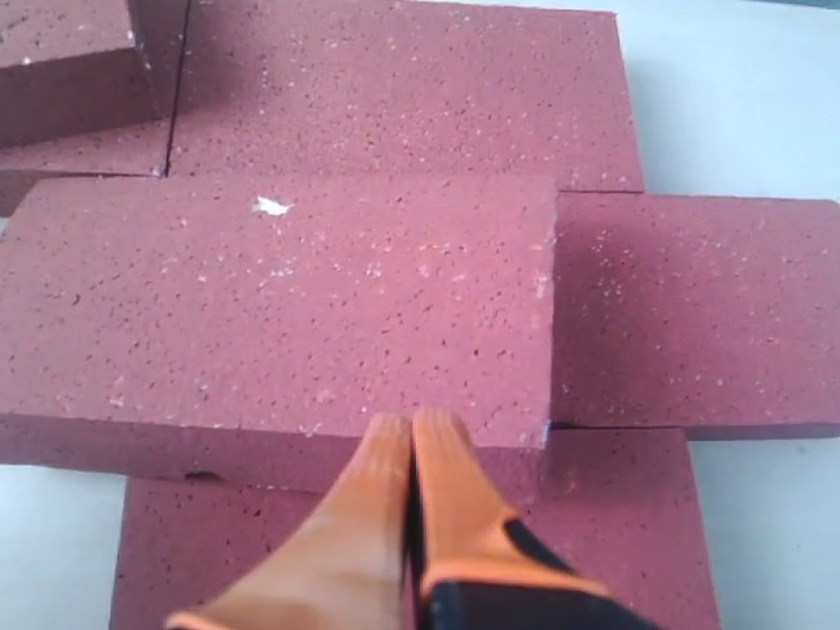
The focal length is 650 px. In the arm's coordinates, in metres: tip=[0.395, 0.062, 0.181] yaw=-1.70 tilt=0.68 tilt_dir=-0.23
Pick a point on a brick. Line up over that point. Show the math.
Brick: at (331, 85)
Going straight down, the gripper lands at: (376, 481)
Offset right in the image ≈ -0.028 m
Offset up in the image ≈ 0.196 m
Image right, in the arm's axes = (cos(yaw), sin(yaw)) = (cos(-1.70), sin(-1.70)) = (-0.129, -0.992)
Image up, in the arm's axes = (-sin(yaw), cos(yaw)) = (0.992, -0.129)
Move = offset right × image right + offset up × image up = -0.028 × (-0.129, -0.992) + 0.196 × (0.992, -0.129) = (0.198, 0.002) m
Target = tip + move = (0.395, 0.062) + (0.198, 0.002) = (0.593, 0.064) m
Length of the move = √(0.198² + 0.002²) = 0.198 m
Lined up before moving (within 0.02 m)? 0.198 ≥ 0.02, so no
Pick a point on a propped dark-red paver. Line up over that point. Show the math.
Propped dark-red paver: at (214, 324)
Going straight down, the gripper lands at: (376, 481)
Offset right in the image ≈ -0.061 m
Offset up in the image ≈ 0.052 m
Image right, in the arm's axes = (cos(yaw), sin(yaw)) = (cos(-1.70), sin(-1.70)) = (-0.129, -0.992)
Image up, in the arm's axes = (-sin(yaw), cos(yaw)) = (0.992, -0.129)
Move = offset right × image right + offset up × image up = -0.061 × (-0.129, -0.992) + 0.052 × (0.992, -0.129) = (0.059, 0.054) m
Target = tip + move = (0.395, 0.062) + (0.059, 0.054) = (0.454, 0.116) m
Length of the move = √(0.059² + 0.054²) = 0.080 m
Lined up before moving (within 0.02 m)? 0.080 ≥ 0.02, so no
